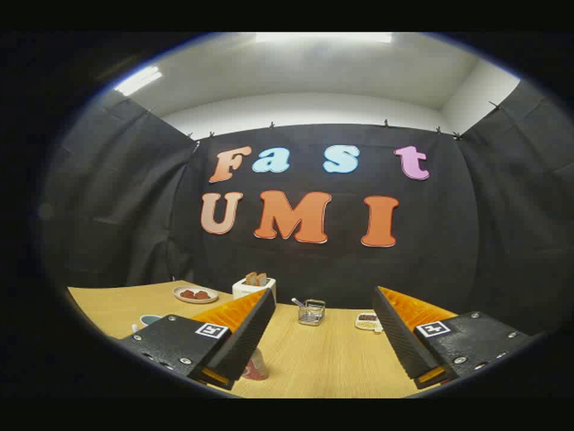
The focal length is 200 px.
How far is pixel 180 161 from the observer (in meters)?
1.169

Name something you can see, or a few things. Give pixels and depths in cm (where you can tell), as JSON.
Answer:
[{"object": "little dish", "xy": [368, 321], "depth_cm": 59.1}, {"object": "wooden table", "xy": [319, 359], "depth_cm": 36.7}, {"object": "small wire basket", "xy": [311, 312]}, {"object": "cup", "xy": [150, 319]}]

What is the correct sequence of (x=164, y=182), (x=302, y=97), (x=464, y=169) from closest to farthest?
(x=464, y=169) < (x=164, y=182) < (x=302, y=97)

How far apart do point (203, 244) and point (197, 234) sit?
0.085 m

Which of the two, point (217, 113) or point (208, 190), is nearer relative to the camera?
point (208, 190)

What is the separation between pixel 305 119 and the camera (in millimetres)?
1322

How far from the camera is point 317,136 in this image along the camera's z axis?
1.043 m

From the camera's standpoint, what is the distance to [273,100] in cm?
145.2

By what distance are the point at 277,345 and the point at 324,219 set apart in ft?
2.190

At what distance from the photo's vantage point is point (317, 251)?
0.903 m

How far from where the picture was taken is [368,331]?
0.512 m

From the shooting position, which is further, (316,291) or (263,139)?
(263,139)

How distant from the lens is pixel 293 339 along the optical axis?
49.8 centimetres

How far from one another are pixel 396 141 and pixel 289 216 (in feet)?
2.571

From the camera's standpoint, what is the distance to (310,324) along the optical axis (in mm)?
591

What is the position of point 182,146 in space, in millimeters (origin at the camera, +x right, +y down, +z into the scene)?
(-779, -567, 1185)

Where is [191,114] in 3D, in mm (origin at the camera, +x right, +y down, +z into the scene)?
(-1120, -1266, 1696)

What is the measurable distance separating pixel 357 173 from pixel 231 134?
0.905 m
